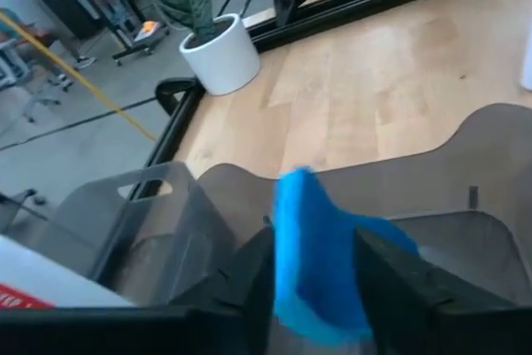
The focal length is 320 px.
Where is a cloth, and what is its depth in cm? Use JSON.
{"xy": [319, 310], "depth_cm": 10.8}
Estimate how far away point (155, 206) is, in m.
0.287
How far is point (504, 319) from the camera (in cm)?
4.2
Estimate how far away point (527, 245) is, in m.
0.176
